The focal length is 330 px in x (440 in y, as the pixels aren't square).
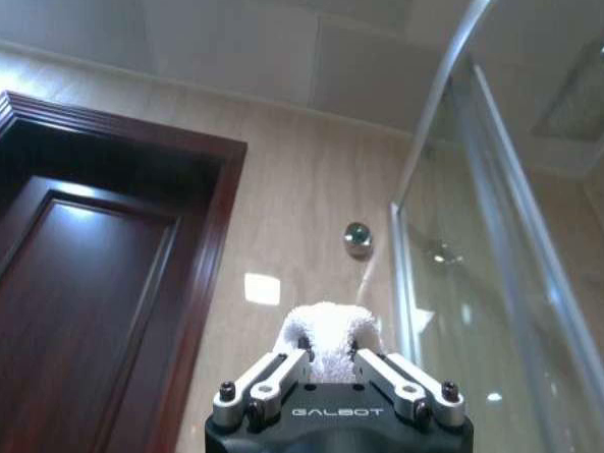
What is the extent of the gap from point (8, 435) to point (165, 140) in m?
0.738

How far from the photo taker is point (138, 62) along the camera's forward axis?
133.3 centimetres

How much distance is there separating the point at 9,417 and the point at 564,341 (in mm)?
1120

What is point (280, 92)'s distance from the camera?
53.05 inches

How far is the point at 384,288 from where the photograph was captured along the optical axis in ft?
3.219

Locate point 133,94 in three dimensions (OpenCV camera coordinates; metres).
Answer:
(-0.656, -0.387, 1.311)

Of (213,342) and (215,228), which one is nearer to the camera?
(213,342)

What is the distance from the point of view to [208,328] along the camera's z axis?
0.857 m

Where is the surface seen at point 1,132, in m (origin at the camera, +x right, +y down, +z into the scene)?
(-0.983, -0.229, 1.106)

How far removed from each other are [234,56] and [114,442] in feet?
3.363

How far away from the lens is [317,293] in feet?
3.106

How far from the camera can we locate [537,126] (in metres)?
1.201

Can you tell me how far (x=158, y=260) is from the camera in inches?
41.90

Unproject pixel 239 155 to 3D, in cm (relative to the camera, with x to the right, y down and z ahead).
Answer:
(-22.1, -19.0, 118.9)

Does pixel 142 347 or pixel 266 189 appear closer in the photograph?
pixel 142 347

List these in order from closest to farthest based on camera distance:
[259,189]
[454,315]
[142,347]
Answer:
[454,315], [142,347], [259,189]

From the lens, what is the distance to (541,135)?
3.913 feet

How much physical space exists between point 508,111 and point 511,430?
3.257ft

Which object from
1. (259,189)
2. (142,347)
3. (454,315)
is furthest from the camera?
(259,189)

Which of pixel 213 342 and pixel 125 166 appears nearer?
pixel 213 342

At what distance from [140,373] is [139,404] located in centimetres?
6.5

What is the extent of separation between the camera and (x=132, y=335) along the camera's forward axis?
0.925m

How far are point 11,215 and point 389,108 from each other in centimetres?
135.0
